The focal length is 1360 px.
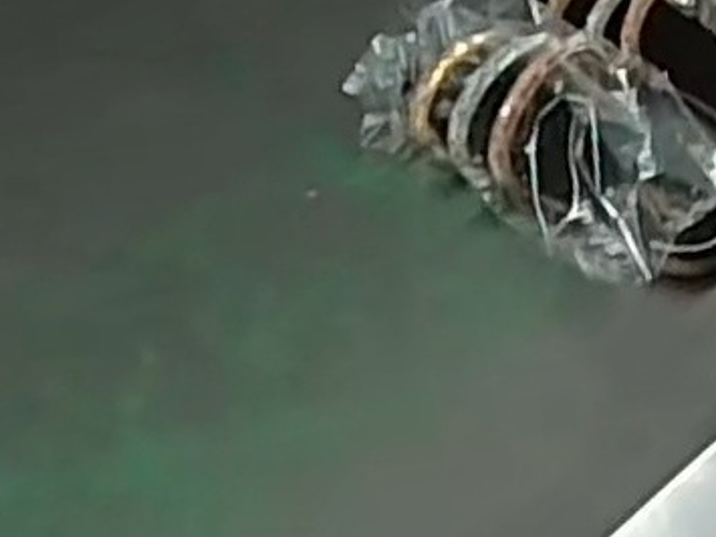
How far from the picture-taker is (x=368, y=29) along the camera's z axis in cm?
89.9

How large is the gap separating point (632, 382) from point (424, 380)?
0.101 m

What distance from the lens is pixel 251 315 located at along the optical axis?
0.715 meters

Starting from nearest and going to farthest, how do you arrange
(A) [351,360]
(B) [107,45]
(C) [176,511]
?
(C) [176,511], (A) [351,360], (B) [107,45]

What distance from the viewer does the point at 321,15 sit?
894 millimetres

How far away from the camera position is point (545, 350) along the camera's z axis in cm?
66.9

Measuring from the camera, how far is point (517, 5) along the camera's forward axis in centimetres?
83.7

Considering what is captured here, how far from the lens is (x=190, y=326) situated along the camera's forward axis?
715mm

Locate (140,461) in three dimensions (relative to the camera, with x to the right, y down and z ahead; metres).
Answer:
(-0.098, 0.089, 0.646)

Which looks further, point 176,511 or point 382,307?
point 382,307

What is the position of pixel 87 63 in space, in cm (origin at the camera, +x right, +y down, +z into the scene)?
(-16.5, -12.7, 87.3)

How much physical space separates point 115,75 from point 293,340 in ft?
0.845

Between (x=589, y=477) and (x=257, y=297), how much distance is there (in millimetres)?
213

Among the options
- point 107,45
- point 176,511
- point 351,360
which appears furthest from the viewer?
point 107,45

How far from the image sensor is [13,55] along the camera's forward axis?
0.870 metres

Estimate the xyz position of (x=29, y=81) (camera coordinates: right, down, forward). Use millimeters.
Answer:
(-196, -113, 859)

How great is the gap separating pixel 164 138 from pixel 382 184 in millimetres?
140

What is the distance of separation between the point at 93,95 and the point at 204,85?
6.7 cm

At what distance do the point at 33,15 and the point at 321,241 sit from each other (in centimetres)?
27.1

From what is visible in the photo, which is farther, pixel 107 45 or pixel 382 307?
pixel 107 45

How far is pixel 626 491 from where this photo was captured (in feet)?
1.943

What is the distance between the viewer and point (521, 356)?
66.9cm

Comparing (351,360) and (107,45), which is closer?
(351,360)
